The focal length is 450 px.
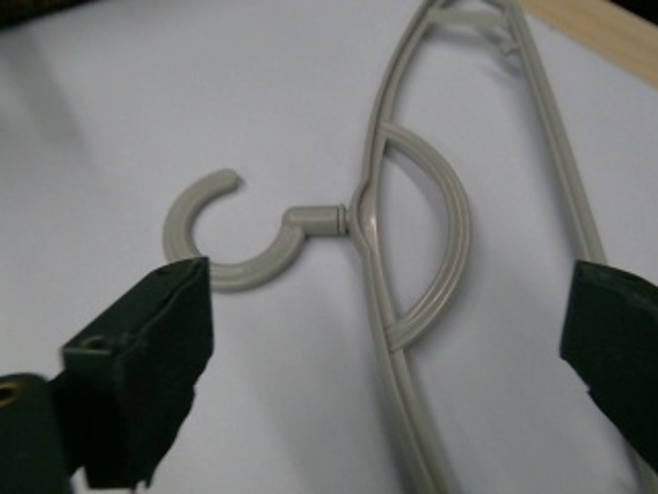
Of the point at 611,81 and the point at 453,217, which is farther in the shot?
the point at 611,81

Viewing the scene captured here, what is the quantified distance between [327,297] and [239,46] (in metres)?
0.189

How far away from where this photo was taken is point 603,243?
19.8 cm

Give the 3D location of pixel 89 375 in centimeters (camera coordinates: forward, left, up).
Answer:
(6.6, 3.5, -1.9)

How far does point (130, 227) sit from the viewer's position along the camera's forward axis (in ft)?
0.705

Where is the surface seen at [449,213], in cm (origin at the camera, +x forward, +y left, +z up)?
(20.9, -5.7, 1.6)

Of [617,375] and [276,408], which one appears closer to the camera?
[617,375]

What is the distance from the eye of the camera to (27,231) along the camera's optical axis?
216mm

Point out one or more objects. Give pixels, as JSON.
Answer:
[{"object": "hanger", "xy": [375, 256]}]

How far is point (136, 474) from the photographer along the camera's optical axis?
70mm

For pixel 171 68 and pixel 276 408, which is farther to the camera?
pixel 171 68

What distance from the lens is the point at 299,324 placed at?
0.184 meters

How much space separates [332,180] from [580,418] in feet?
0.484

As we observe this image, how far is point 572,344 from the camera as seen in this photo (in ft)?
0.313

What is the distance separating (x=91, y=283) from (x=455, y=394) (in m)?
0.160

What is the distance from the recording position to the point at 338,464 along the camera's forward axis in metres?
0.155

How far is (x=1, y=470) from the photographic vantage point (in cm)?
5.1

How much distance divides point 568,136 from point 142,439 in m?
0.245
